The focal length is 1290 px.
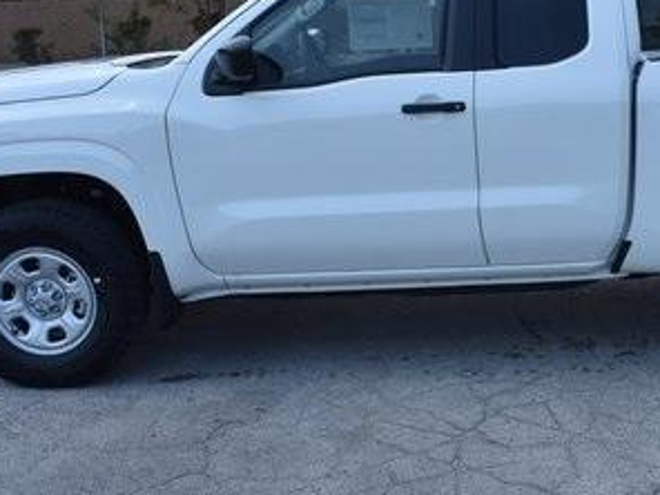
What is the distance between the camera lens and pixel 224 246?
5.85m

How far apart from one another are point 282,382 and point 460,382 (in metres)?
0.84

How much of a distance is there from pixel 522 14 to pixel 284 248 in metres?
1.49

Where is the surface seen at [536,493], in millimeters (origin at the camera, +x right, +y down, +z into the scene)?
(735, 881, 4562)

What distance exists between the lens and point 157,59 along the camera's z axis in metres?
6.59

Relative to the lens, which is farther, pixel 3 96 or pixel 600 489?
pixel 3 96

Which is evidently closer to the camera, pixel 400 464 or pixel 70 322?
pixel 400 464

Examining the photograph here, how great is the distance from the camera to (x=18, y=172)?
592 cm

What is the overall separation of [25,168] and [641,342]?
3.06 metres

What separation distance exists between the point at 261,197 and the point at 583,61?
1.54 metres

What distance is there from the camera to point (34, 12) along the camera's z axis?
36.7 meters

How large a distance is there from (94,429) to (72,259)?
84 cm

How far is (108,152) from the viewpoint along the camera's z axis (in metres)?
5.84

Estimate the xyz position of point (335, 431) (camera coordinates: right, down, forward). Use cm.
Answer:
(3, 76, 535)

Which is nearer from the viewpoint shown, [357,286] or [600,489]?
[600,489]

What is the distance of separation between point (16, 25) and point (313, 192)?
3259 centimetres

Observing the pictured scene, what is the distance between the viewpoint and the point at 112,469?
5.09 meters

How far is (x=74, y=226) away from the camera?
5.96m

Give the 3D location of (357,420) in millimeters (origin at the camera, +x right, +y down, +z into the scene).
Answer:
(120, 731, 5476)

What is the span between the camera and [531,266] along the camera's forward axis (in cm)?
580

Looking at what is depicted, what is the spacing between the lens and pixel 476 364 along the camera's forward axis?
243 inches
